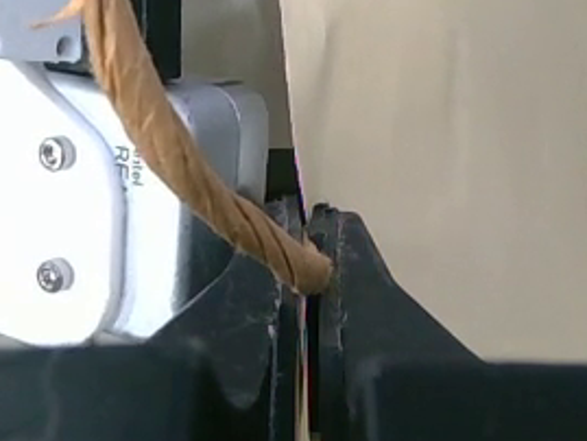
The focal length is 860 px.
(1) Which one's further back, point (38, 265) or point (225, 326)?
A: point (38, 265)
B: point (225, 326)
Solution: A
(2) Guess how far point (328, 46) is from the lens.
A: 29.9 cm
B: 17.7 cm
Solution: B
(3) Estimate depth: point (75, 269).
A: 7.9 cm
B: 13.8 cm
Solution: B
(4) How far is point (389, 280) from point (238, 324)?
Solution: 2.3 cm
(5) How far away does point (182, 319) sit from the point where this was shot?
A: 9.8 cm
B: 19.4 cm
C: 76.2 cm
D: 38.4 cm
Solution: A
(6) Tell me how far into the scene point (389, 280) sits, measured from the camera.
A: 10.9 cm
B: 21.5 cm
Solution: A
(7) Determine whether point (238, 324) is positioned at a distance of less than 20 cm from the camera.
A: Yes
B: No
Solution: A
